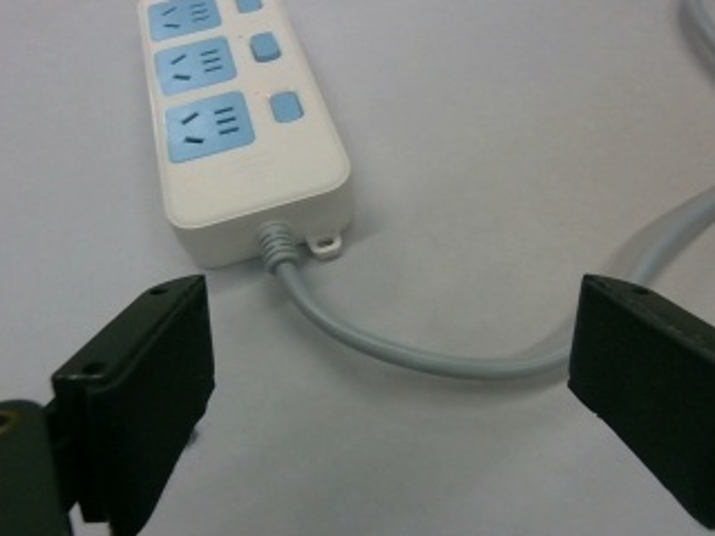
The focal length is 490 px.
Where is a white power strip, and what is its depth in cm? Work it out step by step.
Pixel: (251, 152)
Opposite edges: (155, 138), (330, 116)
Apparent size = sqrt((330 - 155)^2 + (138 - 116)^2) = 176 px
Actual size ≈ 7.1 cm
Depth = focal length * actual size / apparent size = 490 * 7.1 / 176 = 19.8 cm
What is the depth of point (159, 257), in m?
0.20
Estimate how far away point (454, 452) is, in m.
0.16
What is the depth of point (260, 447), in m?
0.16
